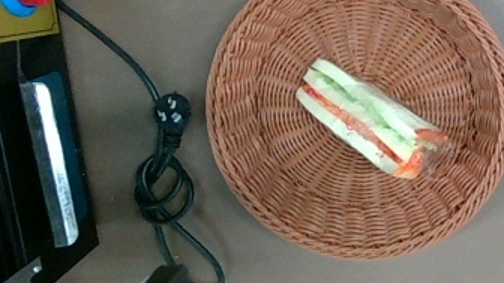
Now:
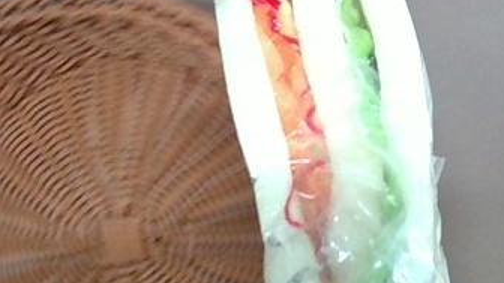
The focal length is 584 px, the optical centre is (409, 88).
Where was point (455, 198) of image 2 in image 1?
out of view
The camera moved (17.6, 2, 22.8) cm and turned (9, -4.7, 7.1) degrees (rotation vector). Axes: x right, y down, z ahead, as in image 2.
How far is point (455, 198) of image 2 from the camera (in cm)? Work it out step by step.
Same point in image 1: out of view, so can't triangulate
Depth ≈ 34.8 cm
